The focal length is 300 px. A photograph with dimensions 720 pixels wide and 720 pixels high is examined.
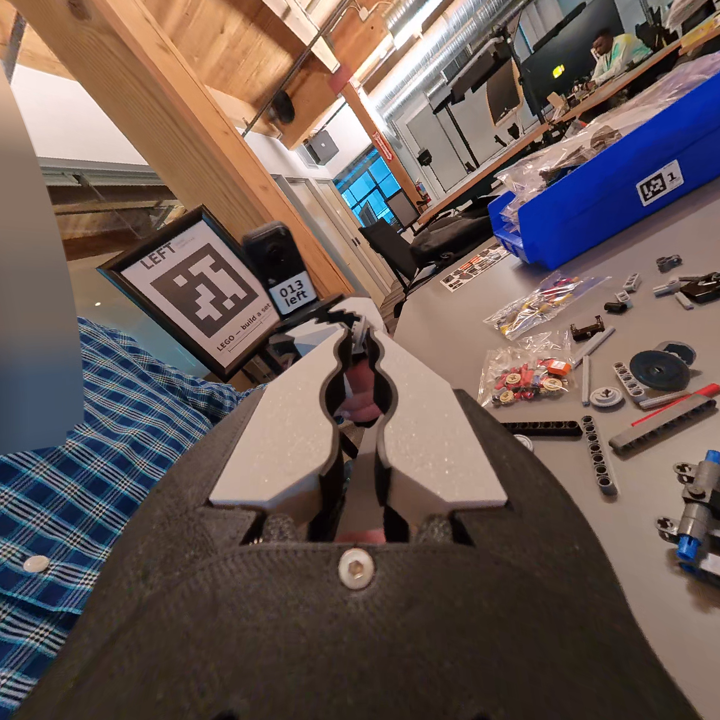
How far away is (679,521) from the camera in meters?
0.129

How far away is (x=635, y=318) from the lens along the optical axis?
25.7 centimetres

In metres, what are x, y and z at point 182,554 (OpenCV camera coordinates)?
(-0.032, 0.035, 0.055)

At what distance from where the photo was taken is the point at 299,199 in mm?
4451

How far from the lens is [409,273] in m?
1.166

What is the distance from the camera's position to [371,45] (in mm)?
4107

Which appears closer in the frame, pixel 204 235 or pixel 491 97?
pixel 204 235

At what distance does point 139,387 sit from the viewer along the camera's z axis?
309 mm

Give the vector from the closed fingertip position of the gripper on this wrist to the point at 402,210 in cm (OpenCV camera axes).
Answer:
(38.0, -133.0, 257.4)

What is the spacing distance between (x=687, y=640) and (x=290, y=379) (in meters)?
0.177

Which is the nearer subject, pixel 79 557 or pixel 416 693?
pixel 416 693

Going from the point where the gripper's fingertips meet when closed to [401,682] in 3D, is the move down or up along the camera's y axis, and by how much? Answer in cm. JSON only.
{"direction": "down", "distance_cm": 5.6}

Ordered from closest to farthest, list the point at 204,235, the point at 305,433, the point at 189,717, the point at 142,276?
the point at 189,717 → the point at 305,433 → the point at 142,276 → the point at 204,235

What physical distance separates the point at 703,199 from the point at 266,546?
52.3 cm

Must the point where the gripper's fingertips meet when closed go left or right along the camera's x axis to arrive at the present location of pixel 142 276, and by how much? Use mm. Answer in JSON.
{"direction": "left", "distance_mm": 431}

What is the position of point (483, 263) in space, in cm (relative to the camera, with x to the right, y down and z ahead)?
(27.0, -21.0, 65.8)

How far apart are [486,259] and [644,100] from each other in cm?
30.8

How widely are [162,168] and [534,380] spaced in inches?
35.97

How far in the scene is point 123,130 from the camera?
27.78 inches

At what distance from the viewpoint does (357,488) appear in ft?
1.022

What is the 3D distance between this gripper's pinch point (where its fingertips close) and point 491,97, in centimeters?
259.0

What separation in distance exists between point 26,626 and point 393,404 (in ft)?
0.749

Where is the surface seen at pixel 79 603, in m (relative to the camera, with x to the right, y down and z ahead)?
(-0.155, 0.135, 0.167)

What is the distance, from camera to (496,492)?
0.066 metres

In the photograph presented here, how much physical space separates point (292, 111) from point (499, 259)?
5430mm

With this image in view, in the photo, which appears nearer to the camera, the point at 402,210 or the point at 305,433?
the point at 305,433

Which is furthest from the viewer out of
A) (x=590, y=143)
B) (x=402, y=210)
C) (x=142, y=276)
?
(x=402, y=210)
